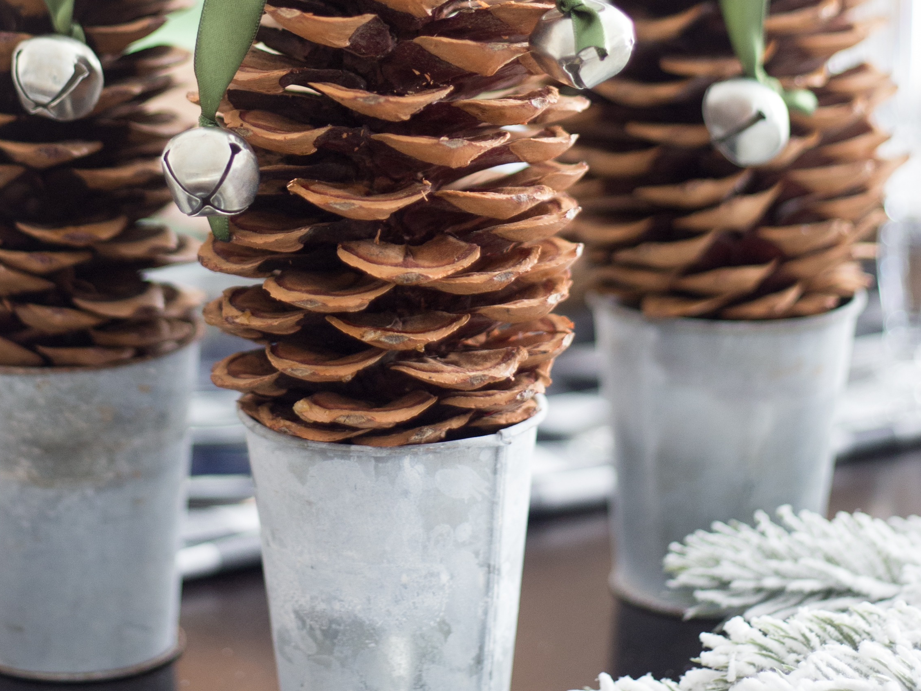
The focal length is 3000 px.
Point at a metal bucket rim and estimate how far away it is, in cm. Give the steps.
Pixel: (410, 450)
Edge pixels: (247, 435), (538, 426)
Apparent size = sqrt((538 - 247)^2 + (435 - 426)^2) = 291 px
True size: about 7.0 cm
Depth = focal length * true size / apparent size = 3000 * 7.0 / 291 = 72.2 cm
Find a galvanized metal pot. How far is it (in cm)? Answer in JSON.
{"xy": [392, 589], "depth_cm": 72.1}
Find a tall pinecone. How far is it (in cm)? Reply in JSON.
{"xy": [404, 66], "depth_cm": 71.8}
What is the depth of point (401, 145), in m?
0.70
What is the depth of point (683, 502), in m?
0.83
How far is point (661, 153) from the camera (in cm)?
83.3
